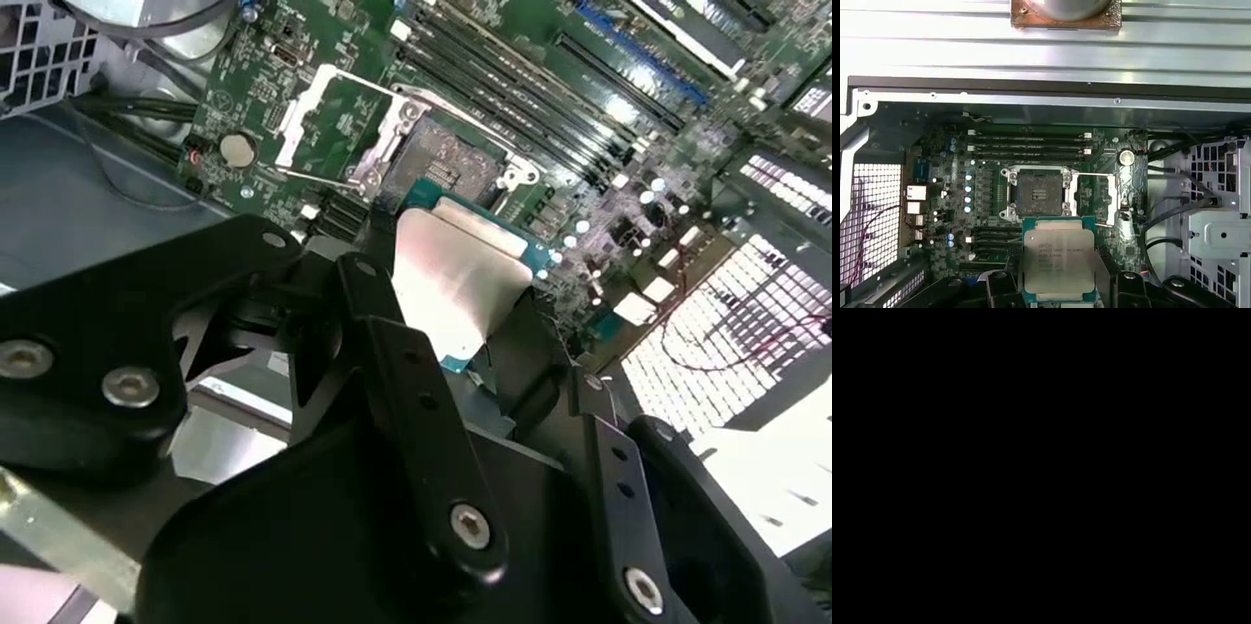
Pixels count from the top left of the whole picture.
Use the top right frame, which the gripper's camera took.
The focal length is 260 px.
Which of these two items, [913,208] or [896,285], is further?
[913,208]

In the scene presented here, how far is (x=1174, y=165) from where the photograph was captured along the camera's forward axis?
355mm

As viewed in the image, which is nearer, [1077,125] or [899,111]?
[899,111]

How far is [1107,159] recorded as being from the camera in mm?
338

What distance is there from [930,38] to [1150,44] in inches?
12.51

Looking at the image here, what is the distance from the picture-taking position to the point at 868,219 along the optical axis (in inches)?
9.45

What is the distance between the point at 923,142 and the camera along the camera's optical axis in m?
0.332

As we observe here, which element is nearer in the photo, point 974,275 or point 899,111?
point 899,111

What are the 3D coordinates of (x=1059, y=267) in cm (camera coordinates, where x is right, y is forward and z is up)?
(0.9, 15.4, -6.7)

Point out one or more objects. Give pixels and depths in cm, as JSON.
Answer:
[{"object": "cpu", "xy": [1058, 260], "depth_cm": 15.4}]

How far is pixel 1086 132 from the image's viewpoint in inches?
13.17

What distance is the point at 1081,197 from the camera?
336mm

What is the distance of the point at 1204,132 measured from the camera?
318 mm

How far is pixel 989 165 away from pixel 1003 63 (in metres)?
0.148

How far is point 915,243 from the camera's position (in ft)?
1.051

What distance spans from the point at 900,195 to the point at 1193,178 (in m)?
0.368

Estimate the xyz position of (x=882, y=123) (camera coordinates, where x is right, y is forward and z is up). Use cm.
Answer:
(-13.8, 21.5, 2.9)

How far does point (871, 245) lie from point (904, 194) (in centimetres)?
7.2
